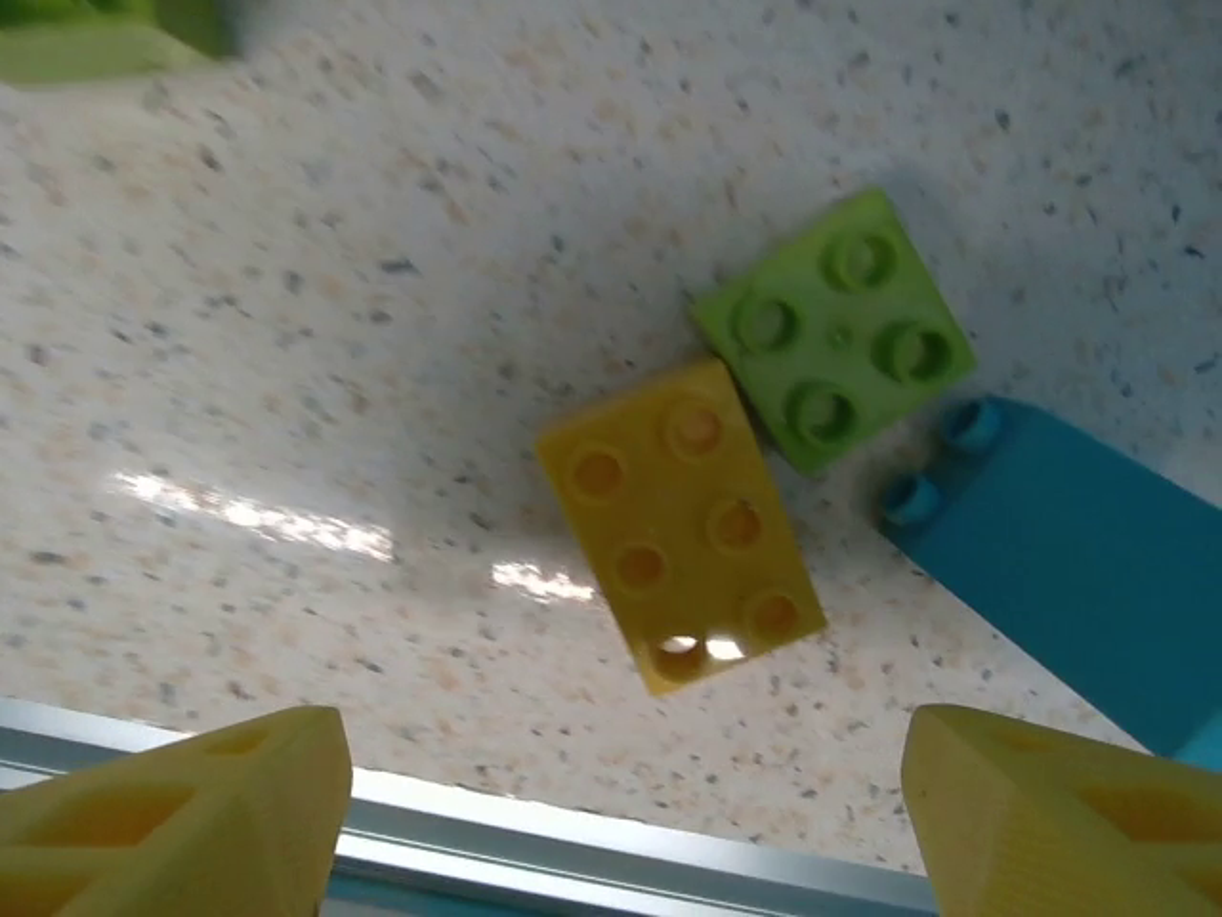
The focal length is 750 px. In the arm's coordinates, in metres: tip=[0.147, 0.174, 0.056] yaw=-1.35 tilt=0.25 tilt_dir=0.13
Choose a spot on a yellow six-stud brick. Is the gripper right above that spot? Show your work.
Yellow six-stud brick: at (680, 526)
Where the gripper would land: (620, 647)
Error right in the image ≈ 0.009 m
Error up in the image ≈ 0.019 m
Image right, in the arm's axes = (cos(yaw), sin(yaw)) = (cos(-1.35), sin(-1.35)) = (0.219, -0.976)
Image up, in the arm's axes = (-sin(yaw), cos(yaw)) = (0.976, 0.219)
Move = error right × image right + error up × image up = 0.009 × (0.219, -0.976) + 0.019 × (0.976, 0.219) = (0.021, -0.005) m
Goal = tip + move = (0.147, 0.174) + (0.021, -0.005) = (0.168, 0.169) m
Distance to move = √(0.021² + (-0.005)²) = 0.022 m
Lined up (within 0.02 m)? 0.022 ≥ 0.02, so no
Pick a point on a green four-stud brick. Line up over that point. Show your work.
Green four-stud brick: at (835, 350)
Where the gripper would land: (620, 647)
Error right in the image ≈ 0.032 m
Error up in the image ≈ 0.046 m
Image right, in the arm's axes = (cos(yaw), sin(yaw)) = (cos(-1.35), sin(-1.35)) = (0.219, -0.976)
Image up, in the arm's axes = (-sin(yaw), cos(yaw)) = (0.976, 0.219)
Move = error right × image right + error up × image up = 0.032 × (0.219, -0.976) + 0.046 × (0.976, 0.219) = (0.052, -0.021) m
Goal = tip + move = (0.147, 0.174) + (0.052, -0.021) = (0.199, 0.153) m
Distance to move = √(0.052² + (-0.021)²) = 0.056 m
Lined up to begin with (within 0.02 m)? 0.056 ≥ 0.02, so no
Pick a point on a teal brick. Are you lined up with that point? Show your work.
Teal brick: at (1070, 566)
Where the gripper would land: (620, 647)
Error right in the image ≈ 0.066 m
Error up in the image ≈ 0.015 m
Image right, in the arm's axes = (cos(yaw), sin(yaw)) = (cos(-1.35), sin(-1.35)) = (0.219, -0.976)
Image up, in the arm's axes = (-sin(yaw), cos(yaw)) = (0.976, 0.219)
Move = error right × image right + error up × image up = 0.066 × (0.219, -0.976) + 0.015 × (0.976, 0.219) = (0.029, -0.061) m
Goal = tip + move = (0.147, 0.174) + (0.029, -0.061) = (0.176, 0.113) m
Distance to move = √(0.029² + (-0.061)²) = 0.068 m
Lined up (within 0.02 m)? 0.068 ≥ 0.02, so no
